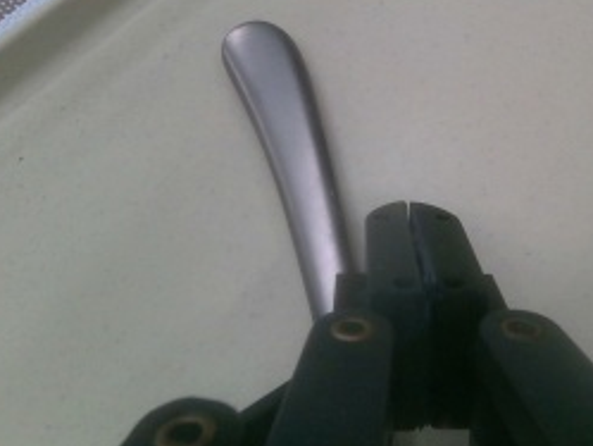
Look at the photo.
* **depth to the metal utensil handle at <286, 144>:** 12.5 cm.
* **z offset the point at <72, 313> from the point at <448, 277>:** 4.7 cm.
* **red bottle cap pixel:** Not found.
